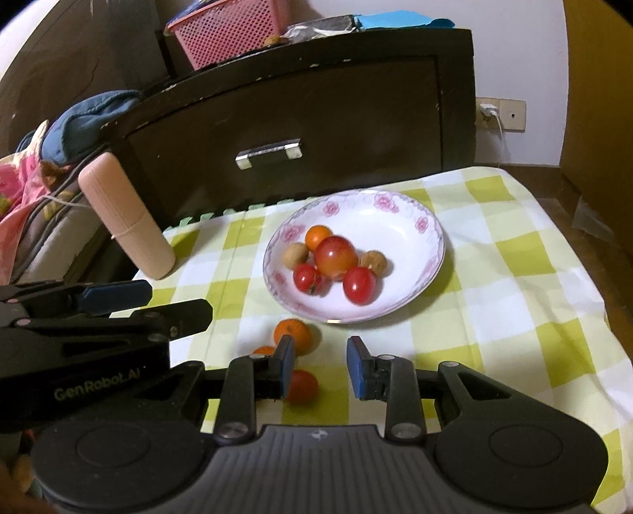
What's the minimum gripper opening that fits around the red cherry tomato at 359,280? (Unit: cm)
2.9 centimeters
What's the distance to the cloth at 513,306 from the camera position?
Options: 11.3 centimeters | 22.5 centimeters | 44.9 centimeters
22.5 centimeters
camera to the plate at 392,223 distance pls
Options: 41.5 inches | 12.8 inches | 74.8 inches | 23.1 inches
12.8 inches
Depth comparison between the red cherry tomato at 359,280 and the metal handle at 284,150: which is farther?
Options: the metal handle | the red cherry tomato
the metal handle
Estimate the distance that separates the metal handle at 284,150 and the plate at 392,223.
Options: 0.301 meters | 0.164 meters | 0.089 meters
0.164 meters
